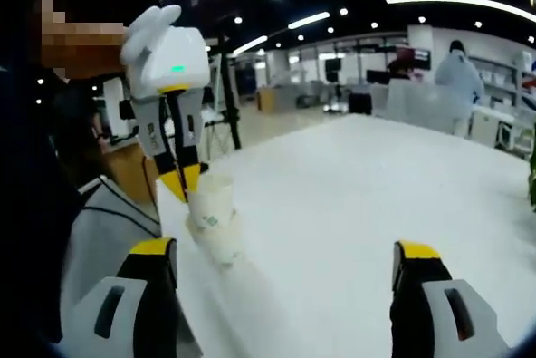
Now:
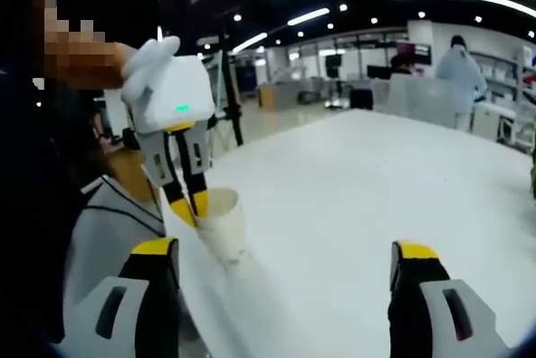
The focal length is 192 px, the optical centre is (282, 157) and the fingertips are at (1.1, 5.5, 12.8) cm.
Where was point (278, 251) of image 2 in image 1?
[273, 255]
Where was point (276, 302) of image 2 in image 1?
[270, 305]
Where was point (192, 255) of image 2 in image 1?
[188, 257]
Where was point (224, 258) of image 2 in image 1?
[219, 261]
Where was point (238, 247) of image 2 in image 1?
[233, 250]
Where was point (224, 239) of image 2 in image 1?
[218, 242]
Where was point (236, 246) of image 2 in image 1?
[231, 248]
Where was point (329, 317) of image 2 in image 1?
[323, 321]
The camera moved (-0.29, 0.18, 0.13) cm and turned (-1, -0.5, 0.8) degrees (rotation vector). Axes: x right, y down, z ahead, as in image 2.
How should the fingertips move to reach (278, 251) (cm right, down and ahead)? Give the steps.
Match in image 1: (273, 255)
Lens distortion: small
With the camera's turn undone = (273, 255) rotated by (1, 0.5, -0.8) degrees = (276, 251)
Disparity in x = 276 − 278 = -2 px, too small to triangulate
Depth by eye ≈ 29.0 cm
Right of the camera ≈ -0.7 cm
Down from the camera ≈ 15.4 cm
Offset = (right, down, depth) − fingertips = (-0.7, 15.4, 29.0) − (1.1, 5.5, 12.8) = (-1.8, 9.9, 16.2) cm
Between the fingers? no
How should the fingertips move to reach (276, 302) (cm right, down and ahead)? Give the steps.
Match in image 1: (270, 305)
Lens distortion: too large to triangulate
Depth by eye ≈ 20.4 cm
Right of the camera ≈ -0.8 cm
Down from the camera ≈ 19.4 cm
Offset = (right, down, depth) − fingertips = (-0.8, 19.4, 20.4) − (1.1, 5.5, 12.8) = (-1.9, 13.9, 7.6) cm
Between the fingers? no
